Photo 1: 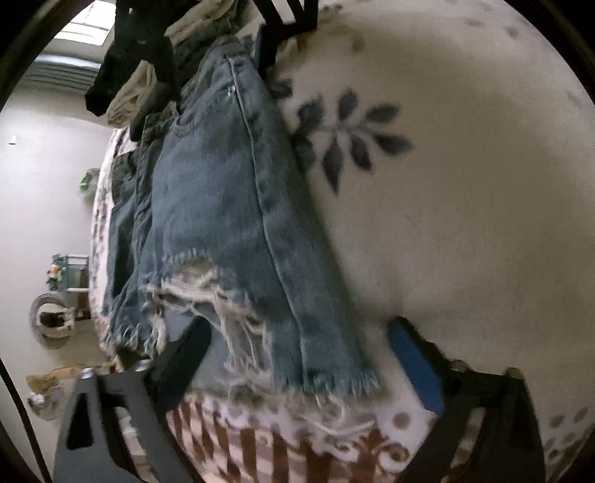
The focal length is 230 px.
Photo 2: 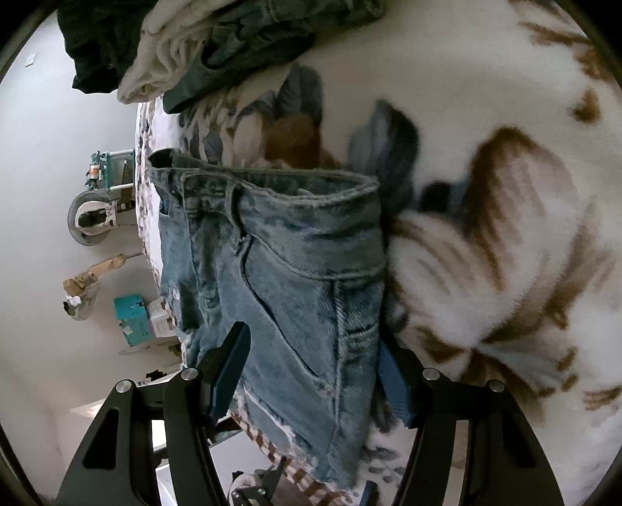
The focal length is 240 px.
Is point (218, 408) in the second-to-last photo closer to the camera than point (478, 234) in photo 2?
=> No.
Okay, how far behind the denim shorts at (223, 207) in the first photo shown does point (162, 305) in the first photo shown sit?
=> Roughly 0.041 m.
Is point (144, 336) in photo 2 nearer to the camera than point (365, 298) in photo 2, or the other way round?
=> Point (365, 298) in photo 2.
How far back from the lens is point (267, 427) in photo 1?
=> Roughly 0.103 m.
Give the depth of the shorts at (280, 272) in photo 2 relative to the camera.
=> Roughly 0.118 m.
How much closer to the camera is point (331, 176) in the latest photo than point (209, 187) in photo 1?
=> 0.040 m.
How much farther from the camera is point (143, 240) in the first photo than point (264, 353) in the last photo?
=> 0.048 m.
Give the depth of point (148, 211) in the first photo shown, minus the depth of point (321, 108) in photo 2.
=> 0.108 m.
